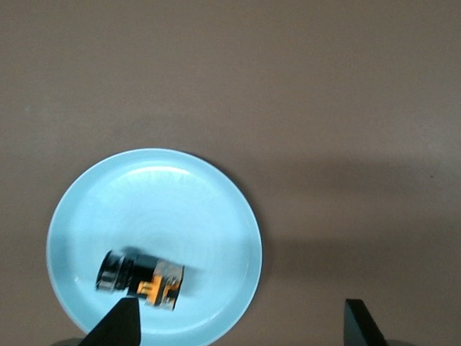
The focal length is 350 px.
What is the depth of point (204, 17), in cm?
30.3
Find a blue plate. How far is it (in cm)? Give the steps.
Location: (158, 201)
Edge pixels: (57, 205), (252, 296)
Apparent span = √((252 - 57)² + (296 - 205)²) = 215 px
Physical span ≈ 18.6 cm
Distance from the camera = focal length × physical span / apparent span = 350 × 18.6 / 215 = 30.3 cm
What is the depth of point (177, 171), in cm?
30.7
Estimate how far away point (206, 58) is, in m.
0.306
